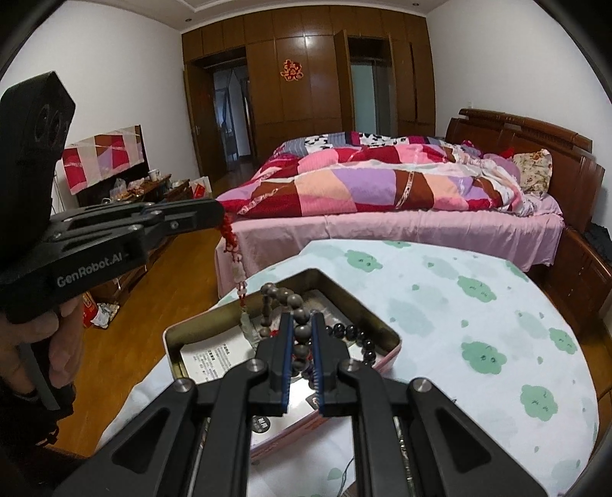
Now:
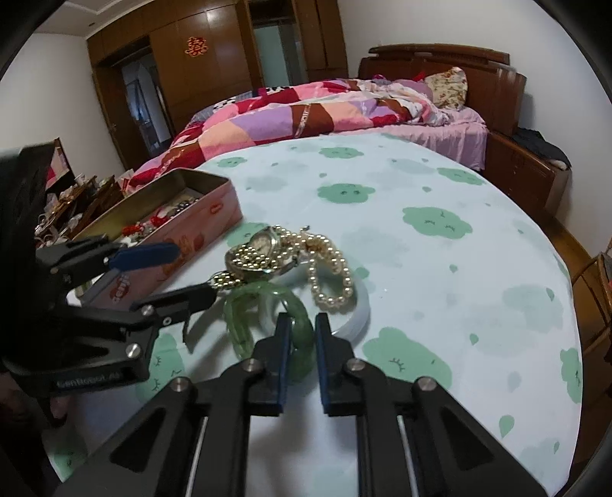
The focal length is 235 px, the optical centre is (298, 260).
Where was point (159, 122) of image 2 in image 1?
[242, 135]
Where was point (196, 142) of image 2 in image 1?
[291, 184]
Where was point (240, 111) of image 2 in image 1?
[340, 160]
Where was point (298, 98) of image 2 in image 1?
[399, 160]
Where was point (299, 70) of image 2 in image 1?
[389, 118]
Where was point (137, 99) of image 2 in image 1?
[224, 107]
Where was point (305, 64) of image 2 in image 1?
[396, 113]
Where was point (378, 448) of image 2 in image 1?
on the gripper
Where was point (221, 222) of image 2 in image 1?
hidden
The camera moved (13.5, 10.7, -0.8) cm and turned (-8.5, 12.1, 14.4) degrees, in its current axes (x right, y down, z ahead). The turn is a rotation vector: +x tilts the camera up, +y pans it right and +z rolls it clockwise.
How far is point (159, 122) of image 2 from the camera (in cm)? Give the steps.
In image 1: (242, 135)
Lens distortion: too large to triangulate
Depth ≈ 351.5 cm
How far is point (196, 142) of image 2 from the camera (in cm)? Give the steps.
In image 1: (291, 184)
Lens distortion: too large to triangulate
Depth ≈ 83.2 cm
